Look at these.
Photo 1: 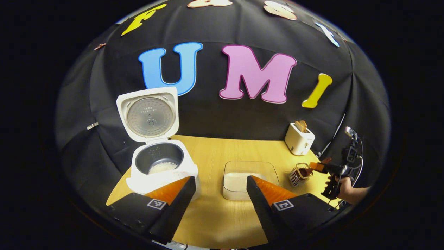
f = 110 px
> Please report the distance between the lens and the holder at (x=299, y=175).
35.8 centimetres.
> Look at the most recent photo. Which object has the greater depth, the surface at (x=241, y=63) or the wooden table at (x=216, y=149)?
The wooden table at (x=216, y=149).
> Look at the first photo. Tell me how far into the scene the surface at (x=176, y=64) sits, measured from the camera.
41.5 centimetres.
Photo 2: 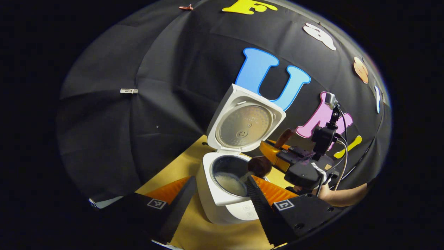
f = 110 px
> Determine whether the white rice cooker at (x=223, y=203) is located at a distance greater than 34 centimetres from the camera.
No.
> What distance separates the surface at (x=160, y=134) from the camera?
65.4 centimetres.
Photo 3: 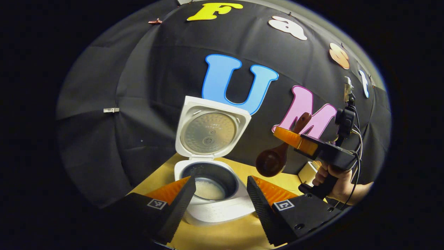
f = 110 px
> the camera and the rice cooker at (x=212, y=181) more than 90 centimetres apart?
No.
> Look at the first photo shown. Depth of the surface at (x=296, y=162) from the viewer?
54.8 centimetres.
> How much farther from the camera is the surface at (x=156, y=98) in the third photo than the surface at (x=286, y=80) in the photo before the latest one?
15.2 centimetres.
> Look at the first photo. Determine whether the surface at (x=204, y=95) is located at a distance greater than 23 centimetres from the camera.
Yes.
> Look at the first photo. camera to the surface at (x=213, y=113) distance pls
60.1 centimetres.
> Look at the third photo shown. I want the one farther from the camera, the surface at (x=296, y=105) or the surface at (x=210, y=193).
The surface at (x=296, y=105).
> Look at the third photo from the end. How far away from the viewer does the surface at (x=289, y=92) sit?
48.8 centimetres.
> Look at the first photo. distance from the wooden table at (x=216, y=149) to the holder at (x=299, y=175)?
48.4 centimetres.
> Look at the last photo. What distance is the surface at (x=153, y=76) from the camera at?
50.0 centimetres.
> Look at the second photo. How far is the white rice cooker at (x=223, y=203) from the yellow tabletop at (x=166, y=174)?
27.2 centimetres.
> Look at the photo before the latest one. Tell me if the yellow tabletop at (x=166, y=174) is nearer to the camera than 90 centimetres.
Yes.
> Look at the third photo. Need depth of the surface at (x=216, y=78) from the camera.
47.1 centimetres.
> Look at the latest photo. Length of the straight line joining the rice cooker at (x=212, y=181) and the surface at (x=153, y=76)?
69.3 centimetres.
